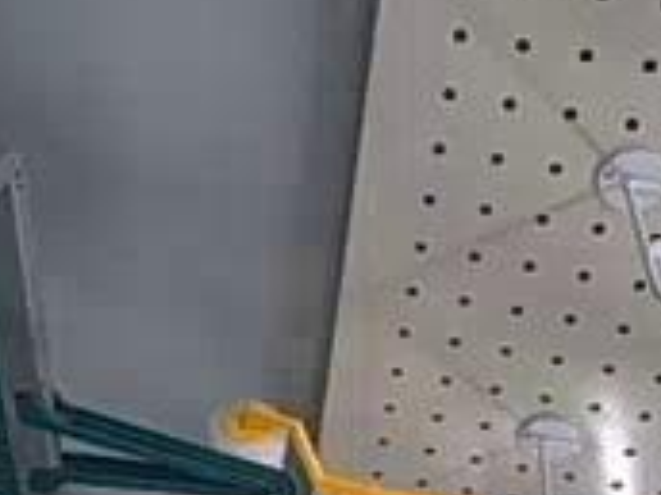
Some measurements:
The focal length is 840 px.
more distant of the spot at pixel [40, 308] / the spot at pixel [182, 55]: spot at pixel [182, 55]
the spot at pixel [140, 366] depth value (millimeters): 564
the spot at pixel [309, 431] observed depth (millimeters): 566
the spot at pixel [551, 443] range from camera (millimeters): 498
distance camera to the spot at pixel [547, 174] (millimeters): 410
the spot at pixel [489, 485] z distance from camera (millimeters): 529
the spot at pixel [182, 55] to the spot at pixel [489, 485] straight line (millimeters): 322
